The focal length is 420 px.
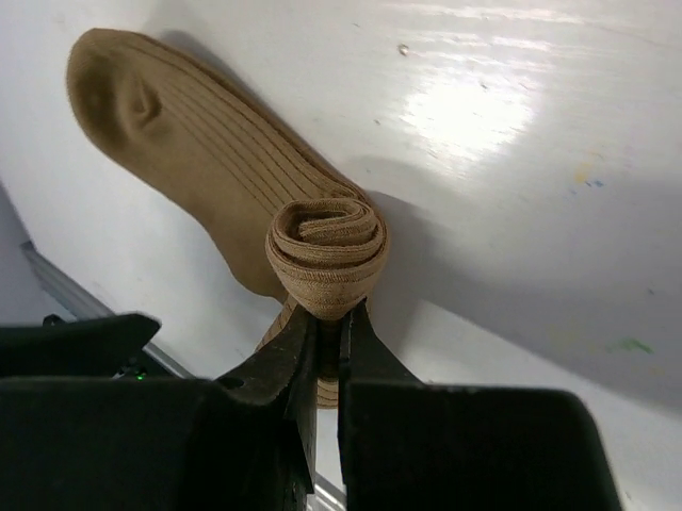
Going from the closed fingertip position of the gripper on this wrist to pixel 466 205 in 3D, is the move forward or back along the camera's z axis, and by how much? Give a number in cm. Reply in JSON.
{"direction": "back", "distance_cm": 2.4}

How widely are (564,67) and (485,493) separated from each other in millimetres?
96

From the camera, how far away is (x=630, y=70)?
8.7 cm

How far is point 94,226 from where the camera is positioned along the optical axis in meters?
0.343

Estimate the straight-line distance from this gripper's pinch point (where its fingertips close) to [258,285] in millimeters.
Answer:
63

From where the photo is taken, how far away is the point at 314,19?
0.414 ft

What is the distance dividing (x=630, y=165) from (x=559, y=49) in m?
0.031

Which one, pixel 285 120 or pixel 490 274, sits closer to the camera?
pixel 490 274

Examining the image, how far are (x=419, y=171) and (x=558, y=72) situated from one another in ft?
0.153

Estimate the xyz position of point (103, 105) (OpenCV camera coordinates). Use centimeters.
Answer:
(-11.0, -6.6, 18.6)

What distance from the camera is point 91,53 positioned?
172 mm

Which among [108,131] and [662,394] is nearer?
[662,394]

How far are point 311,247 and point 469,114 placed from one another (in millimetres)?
58

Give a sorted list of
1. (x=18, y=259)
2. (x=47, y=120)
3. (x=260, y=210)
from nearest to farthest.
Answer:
(x=260, y=210) → (x=47, y=120) → (x=18, y=259)

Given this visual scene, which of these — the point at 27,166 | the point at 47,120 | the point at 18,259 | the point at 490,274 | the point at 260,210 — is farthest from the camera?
the point at 18,259

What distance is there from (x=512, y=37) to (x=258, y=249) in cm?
13.0

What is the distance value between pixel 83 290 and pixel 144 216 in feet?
0.875

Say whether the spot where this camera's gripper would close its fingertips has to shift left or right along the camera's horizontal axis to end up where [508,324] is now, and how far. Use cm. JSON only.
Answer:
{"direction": "right", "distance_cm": 5.7}

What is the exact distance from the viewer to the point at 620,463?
135 mm

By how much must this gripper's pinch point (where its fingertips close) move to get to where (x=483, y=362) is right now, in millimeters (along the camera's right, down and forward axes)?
(54, 21, 2)

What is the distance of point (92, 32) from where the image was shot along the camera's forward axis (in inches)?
6.65

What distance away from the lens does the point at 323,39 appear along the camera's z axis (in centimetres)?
12.8

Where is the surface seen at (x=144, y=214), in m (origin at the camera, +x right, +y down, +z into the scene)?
(-0.133, -0.025, 0.270)

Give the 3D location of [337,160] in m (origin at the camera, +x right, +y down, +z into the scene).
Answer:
(-0.004, -0.033, 0.148)

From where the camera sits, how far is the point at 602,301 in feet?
0.373

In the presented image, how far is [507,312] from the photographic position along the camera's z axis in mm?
134

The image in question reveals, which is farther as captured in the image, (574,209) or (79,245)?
(79,245)
